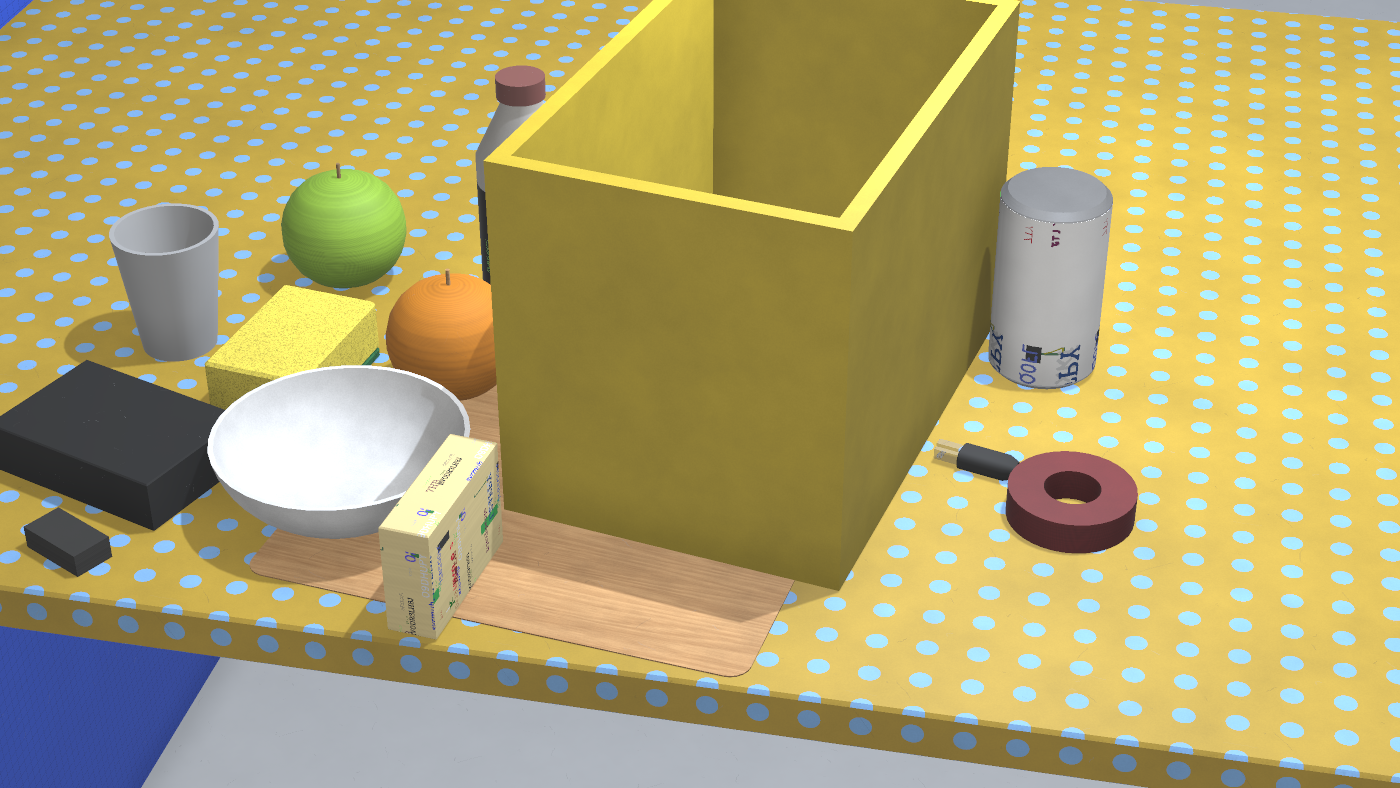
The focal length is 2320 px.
[request] What's the range from the camera to the block at pixel column 68, row 541?
[reply] 126 cm.
[request] What is the distance between the camera and the plug at pixel column 976, row 459?
[reply] 133 cm.
[request] I'm checking: the spot at pixel column 961, row 208 further than 65 cm from the camera? Reply YES or NO.
[reply] YES.
[request] i need the depth for the cup at pixel column 170, row 277
[reply] 140 cm.
